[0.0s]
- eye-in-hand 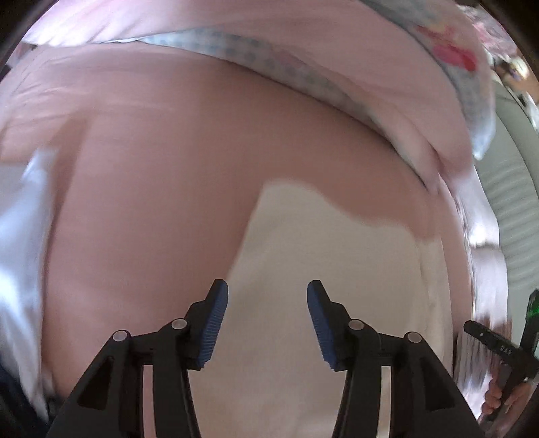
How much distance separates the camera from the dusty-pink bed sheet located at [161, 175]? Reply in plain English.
The dusty-pink bed sheet located at [161, 175] is at a depth of 5.7 inches.
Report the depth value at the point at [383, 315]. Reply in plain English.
From where the picture was taken, the point at [383, 315] is about 7.1 inches away.
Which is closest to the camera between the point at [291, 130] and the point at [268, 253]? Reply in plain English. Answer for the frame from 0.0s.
When the point at [291, 130] and the point at [268, 253] are compared by distance to the camera, the closer is the point at [268, 253].
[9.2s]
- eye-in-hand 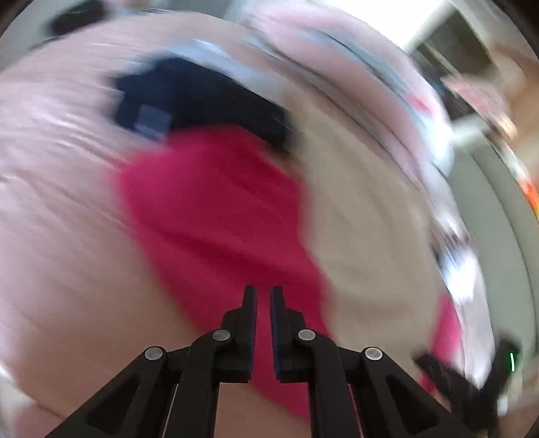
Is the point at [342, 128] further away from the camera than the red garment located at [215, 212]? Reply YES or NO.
YES
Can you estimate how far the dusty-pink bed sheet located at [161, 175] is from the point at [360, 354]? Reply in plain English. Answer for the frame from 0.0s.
From the point at [360, 354] to the dusty-pink bed sheet located at [161, 175] it is 6.7 inches.
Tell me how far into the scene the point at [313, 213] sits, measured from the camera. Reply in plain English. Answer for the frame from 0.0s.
The point at [313, 213] has a depth from the camera of 7.3 inches.
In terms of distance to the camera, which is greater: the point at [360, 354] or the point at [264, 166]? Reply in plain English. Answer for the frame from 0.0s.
As for the point at [360, 354] and the point at [264, 166], the farther away is the point at [264, 166].
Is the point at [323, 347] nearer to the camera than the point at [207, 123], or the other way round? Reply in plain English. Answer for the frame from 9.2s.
Of the point at [207, 123] and the point at [323, 347], the lower depth value goes to the point at [323, 347].
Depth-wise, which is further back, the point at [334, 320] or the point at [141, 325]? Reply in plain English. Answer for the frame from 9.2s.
As for the point at [334, 320] and the point at [141, 325], the farther away is the point at [334, 320].
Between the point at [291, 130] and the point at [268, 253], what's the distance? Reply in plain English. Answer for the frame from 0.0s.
The point at [268, 253] lies at a distance from the point at [291, 130] of about 5.4 inches.
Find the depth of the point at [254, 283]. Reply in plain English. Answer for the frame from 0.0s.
The point at [254, 283] sits 5.8 inches from the camera.
